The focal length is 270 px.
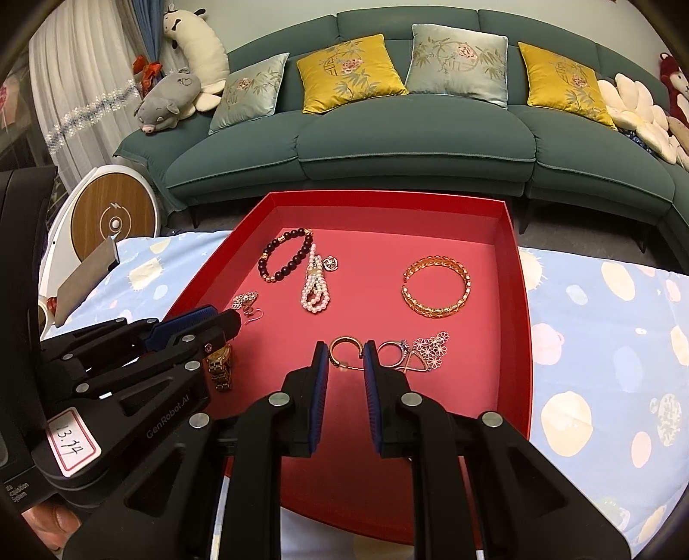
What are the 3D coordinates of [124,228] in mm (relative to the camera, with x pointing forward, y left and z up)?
(821, 936, 217)

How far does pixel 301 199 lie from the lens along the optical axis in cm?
26.3

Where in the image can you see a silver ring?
(394,351)

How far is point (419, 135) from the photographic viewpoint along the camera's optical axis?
1.971 feet

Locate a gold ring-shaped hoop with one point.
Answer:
(345,347)

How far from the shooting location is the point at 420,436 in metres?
0.062

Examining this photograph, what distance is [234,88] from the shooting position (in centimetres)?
96.5

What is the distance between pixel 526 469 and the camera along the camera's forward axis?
44mm

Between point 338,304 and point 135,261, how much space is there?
1.169ft

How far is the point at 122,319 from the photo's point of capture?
0.124 metres

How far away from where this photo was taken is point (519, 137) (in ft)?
1.709

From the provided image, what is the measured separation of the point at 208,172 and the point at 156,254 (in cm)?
67.6

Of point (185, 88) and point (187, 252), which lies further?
point (185, 88)

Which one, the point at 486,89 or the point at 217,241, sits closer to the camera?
the point at 217,241

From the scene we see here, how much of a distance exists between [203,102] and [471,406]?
1.565 meters

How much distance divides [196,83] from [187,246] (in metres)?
1.273

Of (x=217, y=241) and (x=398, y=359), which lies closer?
(x=398, y=359)

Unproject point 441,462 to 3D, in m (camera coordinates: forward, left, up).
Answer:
(0.051, -0.024, -0.045)

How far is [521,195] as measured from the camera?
676 mm
